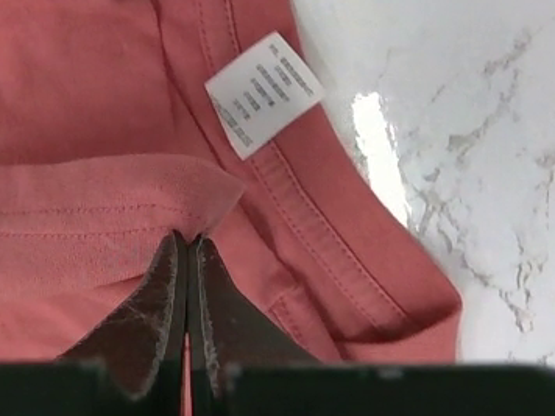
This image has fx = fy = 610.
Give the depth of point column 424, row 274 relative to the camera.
It's 0.203m away.
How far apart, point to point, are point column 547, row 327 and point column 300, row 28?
Roughly 0.124m.
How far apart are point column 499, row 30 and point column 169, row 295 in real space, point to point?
roughly 0.136m
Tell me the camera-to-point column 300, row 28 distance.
It's about 0.189m away.
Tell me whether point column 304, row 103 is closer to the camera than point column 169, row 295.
nope
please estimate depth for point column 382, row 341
0.206m from the camera.
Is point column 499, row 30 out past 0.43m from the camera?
nope
